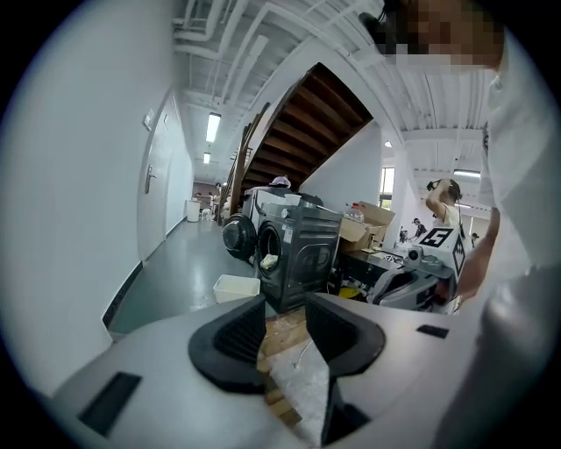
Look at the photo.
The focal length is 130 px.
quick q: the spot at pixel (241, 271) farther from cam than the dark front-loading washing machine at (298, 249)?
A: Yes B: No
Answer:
A
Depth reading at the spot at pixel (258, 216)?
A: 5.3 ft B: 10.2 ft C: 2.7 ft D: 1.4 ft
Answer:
A
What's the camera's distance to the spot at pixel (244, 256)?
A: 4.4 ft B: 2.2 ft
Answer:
A
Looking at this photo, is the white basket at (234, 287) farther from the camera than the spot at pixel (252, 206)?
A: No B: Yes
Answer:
A
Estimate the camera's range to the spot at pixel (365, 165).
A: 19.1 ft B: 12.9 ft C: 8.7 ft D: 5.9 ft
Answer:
D
